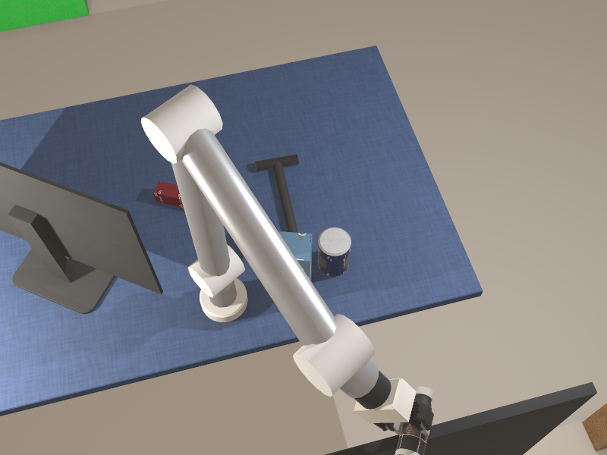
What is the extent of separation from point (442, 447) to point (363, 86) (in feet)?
3.392

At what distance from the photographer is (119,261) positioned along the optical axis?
4.684 feet

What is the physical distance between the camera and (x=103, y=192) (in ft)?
5.733

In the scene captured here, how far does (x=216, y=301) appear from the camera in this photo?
1.523 m

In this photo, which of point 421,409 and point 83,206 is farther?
point 83,206

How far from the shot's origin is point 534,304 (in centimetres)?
259.3

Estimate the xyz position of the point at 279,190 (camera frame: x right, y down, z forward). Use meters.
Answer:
(-0.059, -0.091, 1.721)

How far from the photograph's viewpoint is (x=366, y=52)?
1.983 m

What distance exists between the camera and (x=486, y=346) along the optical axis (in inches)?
98.87

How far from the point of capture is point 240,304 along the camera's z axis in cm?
155.1

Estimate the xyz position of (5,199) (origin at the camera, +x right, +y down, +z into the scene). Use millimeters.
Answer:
(-600, -57, 1395)

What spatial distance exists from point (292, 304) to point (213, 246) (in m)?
0.362

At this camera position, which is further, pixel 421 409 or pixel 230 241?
pixel 230 241

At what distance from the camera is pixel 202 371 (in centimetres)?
247.1

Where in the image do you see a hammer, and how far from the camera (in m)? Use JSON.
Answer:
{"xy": [281, 185], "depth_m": 1.724}

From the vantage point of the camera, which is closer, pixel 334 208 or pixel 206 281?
pixel 206 281

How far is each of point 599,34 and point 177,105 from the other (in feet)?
9.497

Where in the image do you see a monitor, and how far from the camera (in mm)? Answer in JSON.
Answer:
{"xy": [73, 236], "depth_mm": 1414}

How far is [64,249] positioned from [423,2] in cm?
248.9
